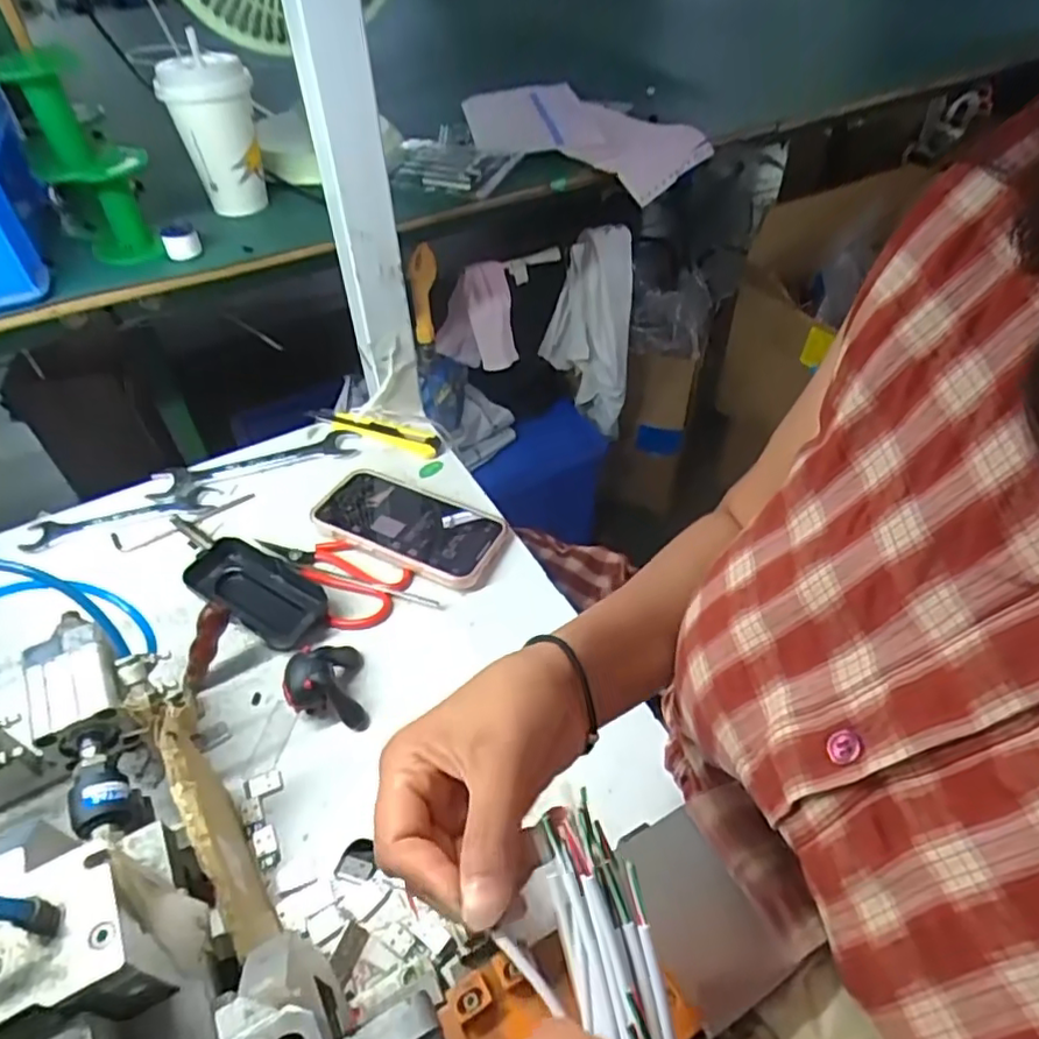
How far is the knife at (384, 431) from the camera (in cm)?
64.1
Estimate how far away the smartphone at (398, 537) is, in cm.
55.3
